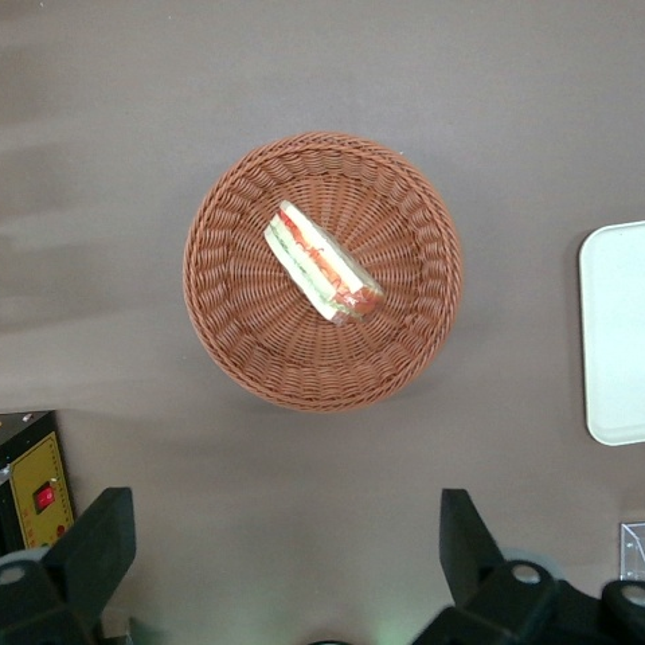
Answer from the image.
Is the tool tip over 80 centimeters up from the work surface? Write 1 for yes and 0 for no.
0
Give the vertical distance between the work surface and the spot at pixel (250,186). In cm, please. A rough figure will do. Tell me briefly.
Its height is 4 centimeters.
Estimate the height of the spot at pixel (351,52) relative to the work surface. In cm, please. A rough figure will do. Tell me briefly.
It's 0 centimeters up.
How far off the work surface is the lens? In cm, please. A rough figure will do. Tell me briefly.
It's 60 centimeters up.
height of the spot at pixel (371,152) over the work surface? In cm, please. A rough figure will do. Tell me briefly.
Its height is 6 centimeters.
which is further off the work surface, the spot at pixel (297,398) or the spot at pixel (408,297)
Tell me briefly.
The spot at pixel (297,398) is higher.
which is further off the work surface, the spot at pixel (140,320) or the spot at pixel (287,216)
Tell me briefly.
It's the spot at pixel (287,216).
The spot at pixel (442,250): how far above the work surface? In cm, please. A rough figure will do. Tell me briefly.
It's 5 centimeters up.
